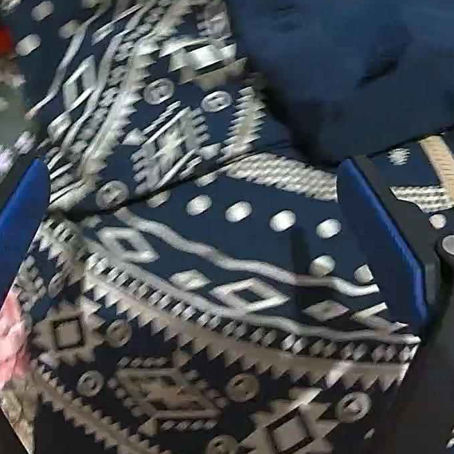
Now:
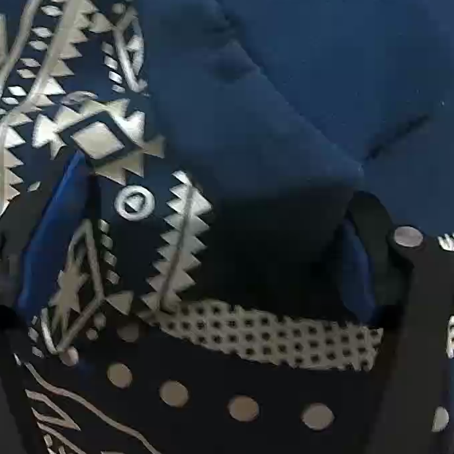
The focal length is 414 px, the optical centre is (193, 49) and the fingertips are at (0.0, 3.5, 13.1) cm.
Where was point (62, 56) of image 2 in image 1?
[179, 13]
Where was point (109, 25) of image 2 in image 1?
[207, 1]
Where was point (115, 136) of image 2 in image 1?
[215, 55]
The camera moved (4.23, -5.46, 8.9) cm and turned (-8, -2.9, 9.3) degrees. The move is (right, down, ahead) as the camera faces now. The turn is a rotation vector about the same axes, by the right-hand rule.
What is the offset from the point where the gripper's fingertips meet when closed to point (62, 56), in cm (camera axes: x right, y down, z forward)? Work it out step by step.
Same point in image 1: (179, 13)
Lens distortion: small
Corrected for the turn = (179, 13) rotated by (8, 2.9, -9.3) degrees = (189, -45)
Disparity in x = 189 - 62 = 127 px
Pixels from centre = 189 - 193 = -4 px
Depth = (focal length * move right - pixels from centre * move ahead) / disparity = (414 * 4.23 - (-4) * 8.9) / 127 = (1751.22 - (-35.6)) / 127 = 1786.82 / 127 = 14.1 cm
Right of the camera = (x - centre x) * depth / focal length = (62 - 193) * 14.1 / 414 = -4.5 cm
Down from the camera = (y - centre y) * depth / focal length = (56 - 49) * 14.1 / 414 = 0.2 cm
Offset = (right, down, depth) - fingertips = (-4.5, 0.2, 14.1) - (0.0, 3.5, 13.1) = (-4.5, -3.3, 1.0) cm
Between the fingers? no
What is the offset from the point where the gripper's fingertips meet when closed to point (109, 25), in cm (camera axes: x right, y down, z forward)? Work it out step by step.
Same point in image 1: (207, 1)
Lens distortion: small
Corrected for the turn = (207, 1) rotated by (8, 2.9, -9.3) degrees = (216, -62)
Disparity in x = 216 - 109 = 107 px
Pixels from centre = 216 - 193 = 23 px
Depth = (focal length * move right - pixels from centre * move ahead) / disparity = (414 * 4.23 - 23 * 8.9) / 107 = (1751.22 - 204.7) / 107 = 1546.52 / 107 = 14.5 cm
Right of the camera = (x - centre x) * depth / focal length = (109 - 193) * 14.5 / 414 = -2.9 cm
Down from the camera = (y - centre y) * depth / focal length = (25 - 49) * 14.5 / 414 = -0.8 cm
Offset = (right, down, depth) - fingertips = (-2.9, -0.8, 14.5) - (0.0, 3.5, 13.1) = (-2.9, -4.3, 1.4) cm
Between the fingers? no
